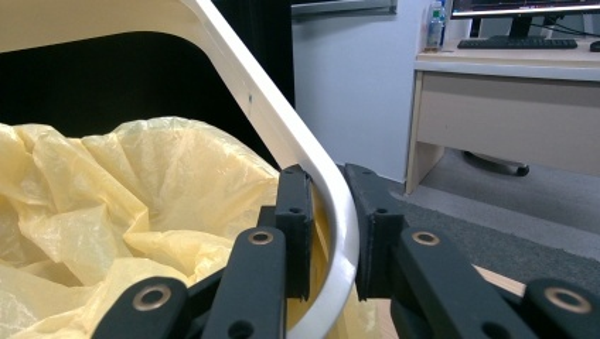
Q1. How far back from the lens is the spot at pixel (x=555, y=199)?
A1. Roughly 153.1 centimeters from the viewpoint.

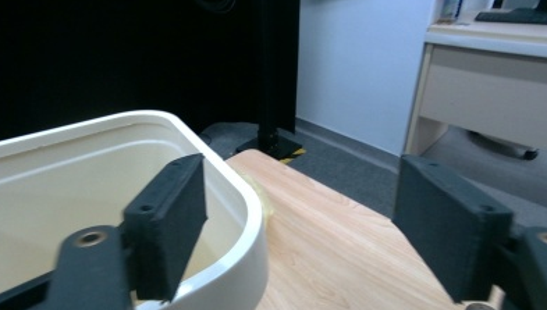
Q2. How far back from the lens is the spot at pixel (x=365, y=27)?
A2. Roughly 146.6 centimeters from the viewpoint.

